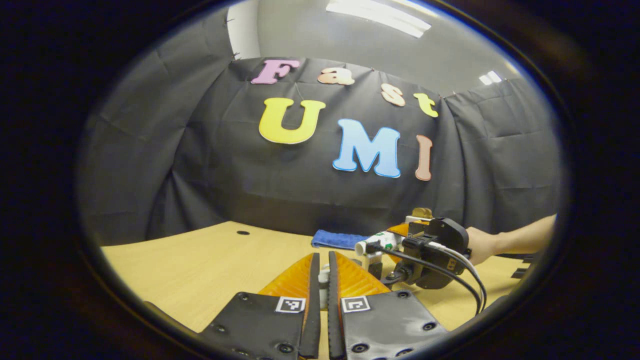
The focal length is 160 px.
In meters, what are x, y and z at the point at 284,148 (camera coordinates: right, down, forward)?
(-0.173, -0.199, 0.760)

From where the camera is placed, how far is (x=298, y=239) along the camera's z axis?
682mm

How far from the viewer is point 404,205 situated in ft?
2.59

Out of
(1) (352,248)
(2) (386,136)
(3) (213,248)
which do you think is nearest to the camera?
(3) (213,248)

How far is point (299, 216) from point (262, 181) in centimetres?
26.2

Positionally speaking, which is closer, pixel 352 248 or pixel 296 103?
pixel 352 248

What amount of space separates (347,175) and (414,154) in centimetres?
46.8

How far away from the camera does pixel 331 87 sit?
843mm

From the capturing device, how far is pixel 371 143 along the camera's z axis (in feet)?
2.64

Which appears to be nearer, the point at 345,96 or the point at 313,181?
the point at 313,181

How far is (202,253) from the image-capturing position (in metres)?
0.33

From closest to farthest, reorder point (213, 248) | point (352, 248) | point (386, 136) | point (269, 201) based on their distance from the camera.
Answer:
point (213, 248), point (352, 248), point (269, 201), point (386, 136)

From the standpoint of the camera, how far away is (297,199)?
2.445 ft

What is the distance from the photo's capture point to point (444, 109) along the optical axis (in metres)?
0.93

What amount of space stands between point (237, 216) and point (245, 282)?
1.866ft

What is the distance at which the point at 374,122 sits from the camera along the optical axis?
2.722 ft

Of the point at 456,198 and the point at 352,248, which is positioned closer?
the point at 352,248

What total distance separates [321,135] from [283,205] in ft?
1.45

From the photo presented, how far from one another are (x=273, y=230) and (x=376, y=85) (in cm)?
125.1

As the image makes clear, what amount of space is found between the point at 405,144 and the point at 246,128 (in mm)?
907

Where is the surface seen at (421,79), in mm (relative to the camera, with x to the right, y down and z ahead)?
(1021, -1180, 1007)

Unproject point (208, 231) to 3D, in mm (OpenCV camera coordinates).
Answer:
(-466, 226, 520)

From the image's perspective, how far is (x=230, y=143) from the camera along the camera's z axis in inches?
28.30
